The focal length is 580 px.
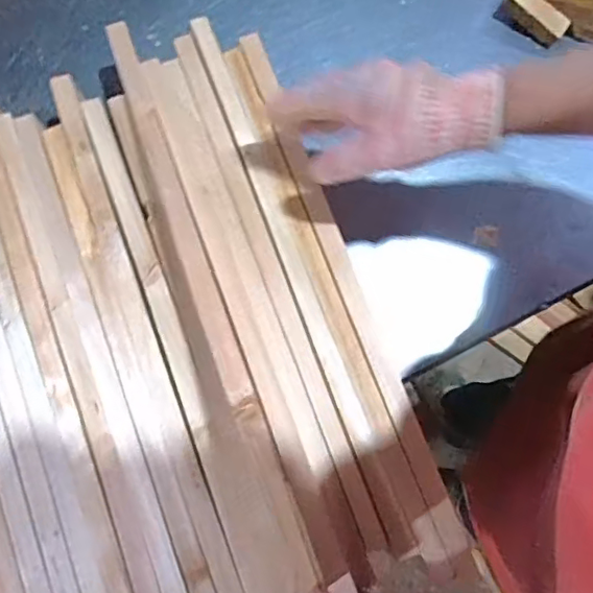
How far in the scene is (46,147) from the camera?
1.717 ft

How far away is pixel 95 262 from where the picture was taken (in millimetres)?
499

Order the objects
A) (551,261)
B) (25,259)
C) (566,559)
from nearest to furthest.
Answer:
(566,559)
(25,259)
(551,261)

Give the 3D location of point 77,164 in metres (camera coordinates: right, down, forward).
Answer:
(-0.194, -0.117, 0.517)

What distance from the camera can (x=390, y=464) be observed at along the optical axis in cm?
46.4

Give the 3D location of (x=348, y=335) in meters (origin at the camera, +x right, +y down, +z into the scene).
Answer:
(0.044, 0.033, 0.492)

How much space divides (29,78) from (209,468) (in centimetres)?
45.9

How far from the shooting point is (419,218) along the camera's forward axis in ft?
1.906

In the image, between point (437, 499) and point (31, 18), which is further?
point (31, 18)

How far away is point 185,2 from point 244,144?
23.5cm

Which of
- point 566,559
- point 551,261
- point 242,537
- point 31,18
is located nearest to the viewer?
point 566,559

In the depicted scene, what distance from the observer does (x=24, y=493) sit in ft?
1.503

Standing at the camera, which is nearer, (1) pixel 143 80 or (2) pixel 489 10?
(1) pixel 143 80

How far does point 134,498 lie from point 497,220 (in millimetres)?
420

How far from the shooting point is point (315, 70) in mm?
628

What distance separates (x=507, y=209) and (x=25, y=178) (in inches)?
17.94

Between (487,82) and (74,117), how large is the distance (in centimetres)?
35.8

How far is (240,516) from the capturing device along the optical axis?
17.88 inches

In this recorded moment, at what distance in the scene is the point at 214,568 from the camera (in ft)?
1.456

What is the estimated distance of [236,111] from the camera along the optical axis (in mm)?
535

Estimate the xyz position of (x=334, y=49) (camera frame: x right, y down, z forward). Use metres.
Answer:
(0.042, -0.269, 0.635)

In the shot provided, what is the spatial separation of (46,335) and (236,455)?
188 mm

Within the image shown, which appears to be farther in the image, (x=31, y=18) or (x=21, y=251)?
(x=31, y=18)
